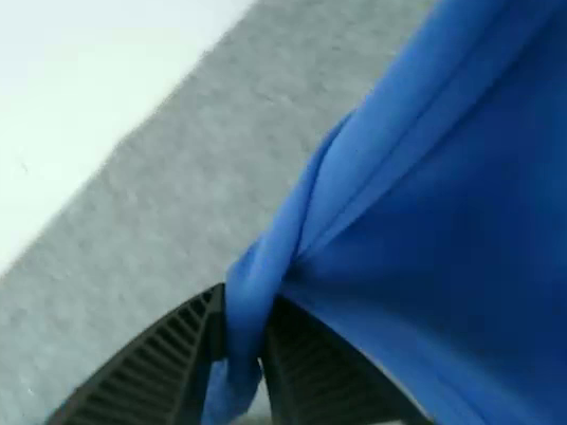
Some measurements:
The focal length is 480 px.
[request] Camera-to-spot at 30,171 range?
[reply] 0.407 m
[request] In the actual world, the spot at 383,42 is how far from the spot at 292,60?
[reply] 0.070 m
[request] distance from camera to the spot at 57,73?
[reply] 0.359 m
[request] What's nearer the camera in this picture, the spot at 383,42 or the spot at 349,375?
[reply] The spot at 349,375
